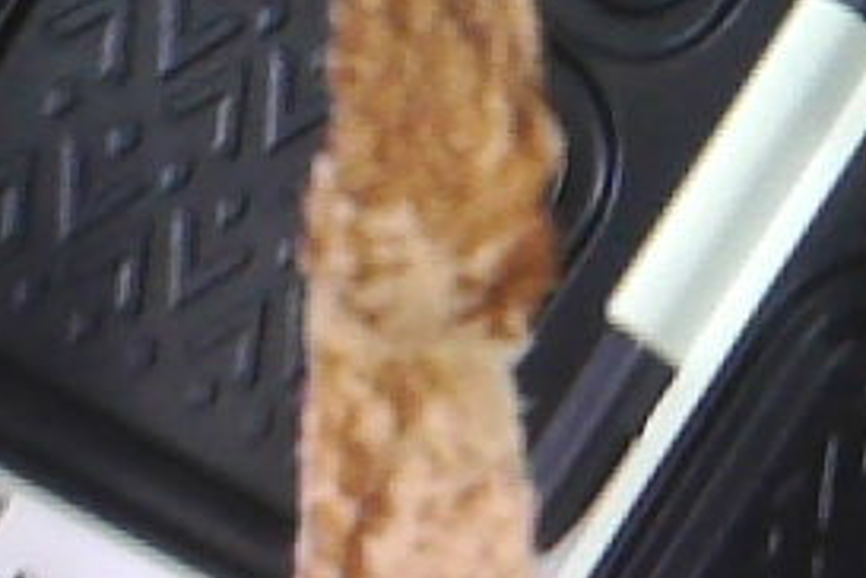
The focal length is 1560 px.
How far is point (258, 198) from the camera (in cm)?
30.4
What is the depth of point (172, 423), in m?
0.306
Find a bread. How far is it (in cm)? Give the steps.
Location: (429, 255)
Endpoints: (301, 552), (532, 563)
Size in the image = √((532 - 301)² + (563 - 552)²) = 231 px
Real size ≈ 1.5 cm
Distance = focal length · real size / size in the image = 1560 · 1.5 / 231 = 10.1 cm
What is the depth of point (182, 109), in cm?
29.5
